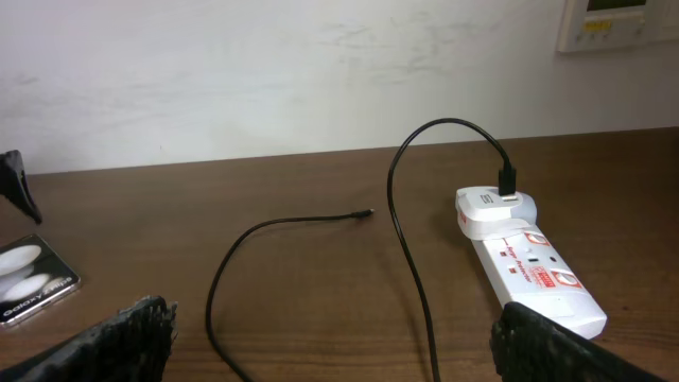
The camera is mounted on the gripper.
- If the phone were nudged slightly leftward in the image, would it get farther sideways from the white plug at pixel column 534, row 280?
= yes
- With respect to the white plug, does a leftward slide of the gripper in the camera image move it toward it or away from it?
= away from it
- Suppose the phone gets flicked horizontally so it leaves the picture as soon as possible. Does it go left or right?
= left
